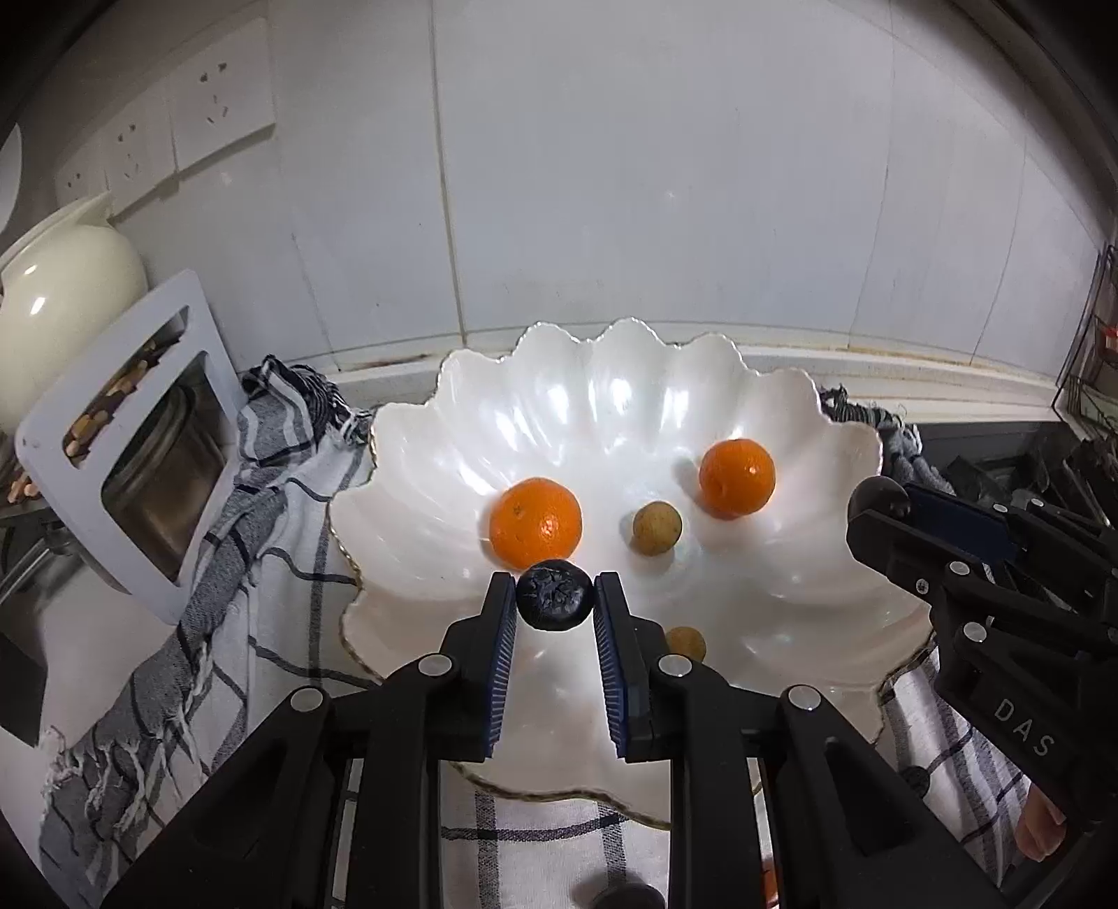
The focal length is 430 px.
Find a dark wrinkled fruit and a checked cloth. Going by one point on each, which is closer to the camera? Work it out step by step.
Dark wrinkled fruit: pixel (556, 602), depth ~ 11.5 cm
Checked cloth: pixel (210, 630), depth ~ 17.8 cm
Depths: 11.5 < 17.8
Answer: dark wrinkled fruit
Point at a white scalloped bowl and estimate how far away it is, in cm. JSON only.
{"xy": [594, 420], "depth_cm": 28.0}
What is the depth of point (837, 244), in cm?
25.0
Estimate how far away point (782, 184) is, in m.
0.220
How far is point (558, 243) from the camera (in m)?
0.254
